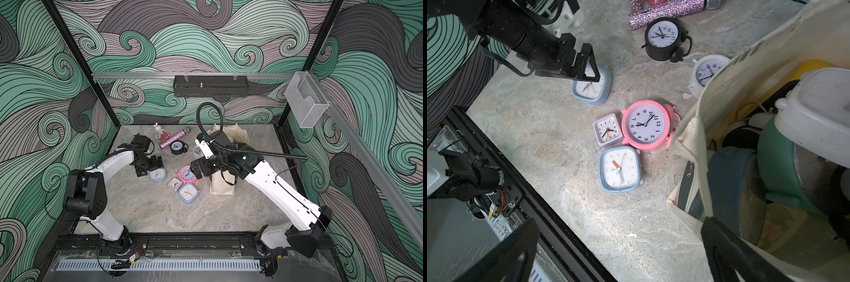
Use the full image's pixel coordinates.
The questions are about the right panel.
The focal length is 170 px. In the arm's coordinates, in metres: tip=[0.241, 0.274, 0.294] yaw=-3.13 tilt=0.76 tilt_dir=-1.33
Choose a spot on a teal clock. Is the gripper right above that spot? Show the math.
Teal clock: pixel (781, 170)
Spot straight below the gripper: (645, 193)
Error right in the image ≈ 0.168 m
Error up in the image ≈ 0.036 m
Image right, in the arm's axes = (cos(yaw), sin(yaw)) = (cos(-3.13), sin(-3.13)) = (-1.000, -0.012)
Image up, in the arm's axes = (-sin(yaw), cos(yaw)) = (0.012, -1.000)
Move = error right × image right + error up × image up = 0.168 × (-1.000, -0.012) + 0.036 × (0.012, -1.000) = (-0.168, -0.038) m
Goal = tip + move = (0.241, 0.274) + (-0.168, -0.038) = (0.073, 0.236) m
Distance to move = √((-0.168)² + (-0.038)²) = 0.172 m
Lined up (within 0.02 m)? 0.172 ≥ 0.02, so no
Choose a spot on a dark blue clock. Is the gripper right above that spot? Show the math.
Dark blue clock: pixel (729, 181)
Spot straight below the gripper: (645, 193)
Error right in the image ≈ 0.110 m
Error up in the image ≈ 0.024 m
Image right, in the arm's axes = (cos(yaw), sin(yaw)) = (cos(-3.13), sin(-3.13)) = (-1.000, -0.012)
Image up, in the arm's axes = (-sin(yaw), cos(yaw)) = (0.012, -1.000)
Move = error right × image right + error up × image up = 0.110 × (-1.000, -0.012) + 0.024 × (0.012, -1.000) = (-0.110, -0.025) m
Goal = tip + move = (0.241, 0.274) + (-0.110, -0.025) = (0.131, 0.249) m
Distance to move = √((-0.110)² + (-0.025)²) = 0.113 m
Lined up (within 0.02 m)? 0.113 ≥ 0.02, so no
